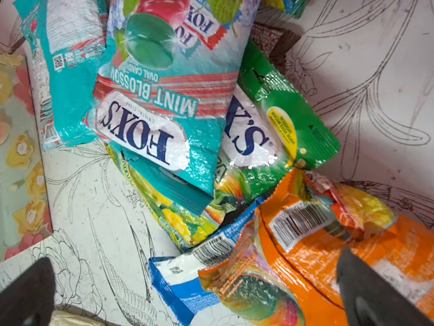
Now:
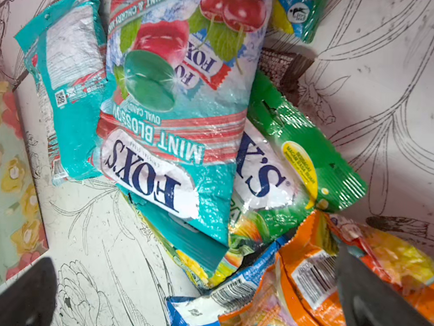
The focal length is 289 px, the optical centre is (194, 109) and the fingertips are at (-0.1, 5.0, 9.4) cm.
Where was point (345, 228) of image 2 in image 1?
[319, 181]
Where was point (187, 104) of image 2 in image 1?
[184, 63]
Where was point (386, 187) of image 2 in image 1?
[357, 154]
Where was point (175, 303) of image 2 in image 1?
[157, 262]
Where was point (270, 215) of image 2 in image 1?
[253, 174]
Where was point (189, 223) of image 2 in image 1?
[178, 176]
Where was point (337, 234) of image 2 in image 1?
[311, 187]
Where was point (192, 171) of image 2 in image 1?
[184, 124]
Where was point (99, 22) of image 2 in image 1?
out of view
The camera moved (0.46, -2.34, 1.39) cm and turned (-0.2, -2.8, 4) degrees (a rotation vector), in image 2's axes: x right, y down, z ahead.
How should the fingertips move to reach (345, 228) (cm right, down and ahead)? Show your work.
Match in image 1: (319, 181)
Lens distortion: small
Corrected for the turn = (319, 181) rotated by (0.2, 2.8, -4) degrees = (341, 172)
Parallax in y = 172 - 228 = -56 px
Pixels from centre = 172 - 109 = 63 px
Depth = (focal length * move down - pixels from centre * move ahead) / parallax = (289 * (-2.34) - 63 * 1.39) / (-56) = (-676.26 - 87.57) / (-56) = -763.83 / (-56) = 13.6 cm
Right of the camera: about 7.1 cm
Down from the camera: about 5.2 cm
Offset = (right, down, depth) - fingertips = (7.1, 5.2, 13.6) - (-0.1, 5.0, 9.4) = (7.2, 0.2, 4.2) cm
Would the fingertips close on that exact spot? no
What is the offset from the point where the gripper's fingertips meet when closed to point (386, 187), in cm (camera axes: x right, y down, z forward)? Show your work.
Match in image 1: (357, 154)
Lens distortion: small
Corrected for the turn = (357, 154) rotated by (0.2, 2.8, -4) degrees = (379, 142)
Parallax in y = 142 - 187 = -45 px
Pixels from centre = 142 - 109 = 33 px
Depth = (focal length * move down - pixels from centre * move ahead) / parallax = (289 * (-2.34) - 33 * 1.39) / (-45) = (-676.26 - 45.87) / (-45) = -722.13 / (-45) = 16.0 cm
Right of the camera: about 10.7 cm
Down from the camera: about 4.0 cm
Offset = (right, down, depth) - fingertips = (10.7, 4.0, 16.0) - (-0.1, 5.0, 9.4) = (10.8, -1.0, 6.6) cm
Would the fingertips close on that exact spot? no
